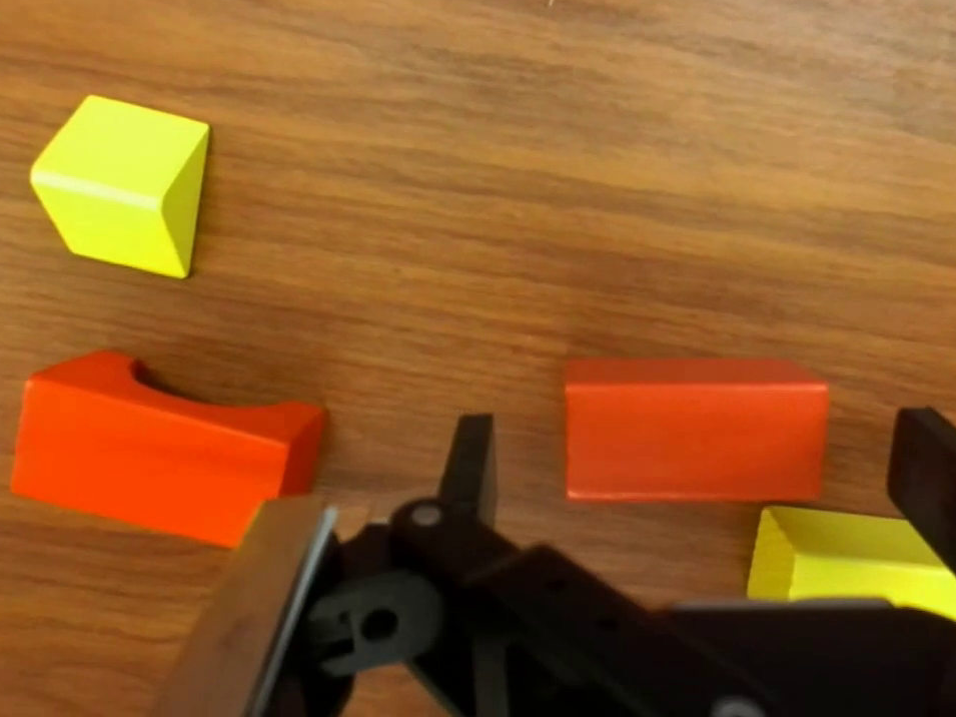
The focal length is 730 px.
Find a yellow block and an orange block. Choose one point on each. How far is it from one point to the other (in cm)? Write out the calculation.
Yellow block: at (116, 174), depth ≈ 16.8 cm
Orange block: at (156, 460), depth ≈ 16.8 cm
Gap in the image plane ≈ 6.6 cm
Depth gap = 16.8 - 16.8 = 0.0 cm
Straight-line distance = √(gap in the image plane² + depth gap²) = √(6.6² + 0.0²) = 6.6 cm
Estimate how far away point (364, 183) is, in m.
0.187
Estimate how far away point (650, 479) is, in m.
0.171
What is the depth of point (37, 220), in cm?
18.7
